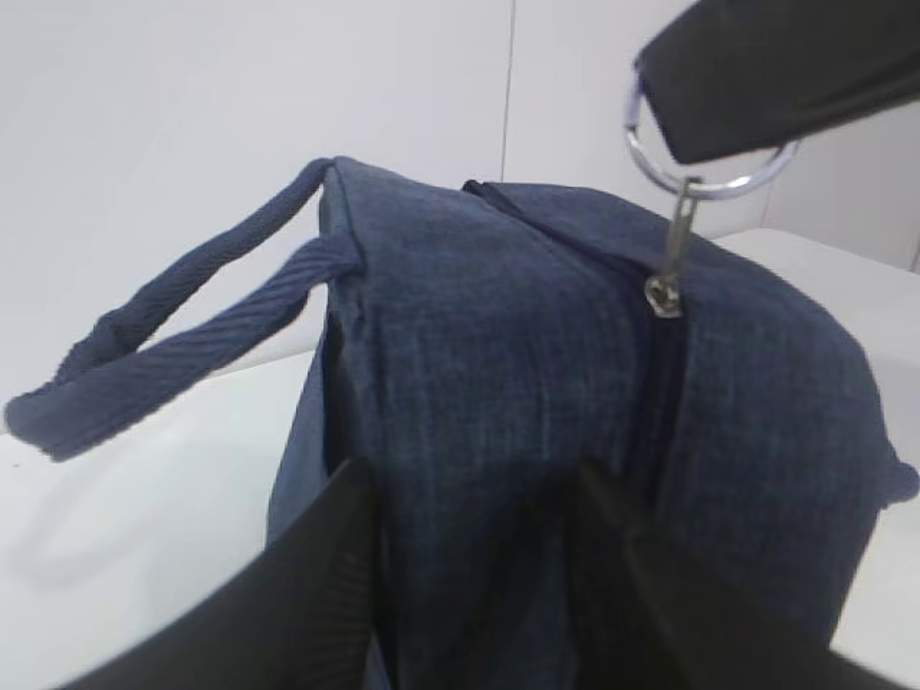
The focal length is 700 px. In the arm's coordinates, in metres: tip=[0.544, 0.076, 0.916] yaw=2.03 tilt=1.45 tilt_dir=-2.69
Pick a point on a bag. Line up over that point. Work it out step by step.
Bag: at (768, 460)
Where the gripper would land: (473, 508)
Gap right in the picture ≈ 0.047 m
Gap up in the picture ≈ -0.001 m
Picture right, in the arm's axes = (cos(yaw), sin(yaw)) = (cos(2.03), sin(2.03)) = (-0.443, 0.896)
Picture up, in the arm's axes = (-sin(yaw), cos(yaw)) = (-0.896, -0.443)
Move = gap right × picture right + gap up × picture up = 0.047 × (-0.443, 0.896) + (-0.001) × (-0.896, -0.443) = (-0.020, 0.043) m
Goal = tip + move = (0.544, 0.076) + (-0.020, 0.043) = (0.524, 0.119) m
Length of the move = √((-0.020)² + 0.043²) = 0.047 m
Lined up before the move (within 0.02 m)? 0.047 ≥ 0.02, so no
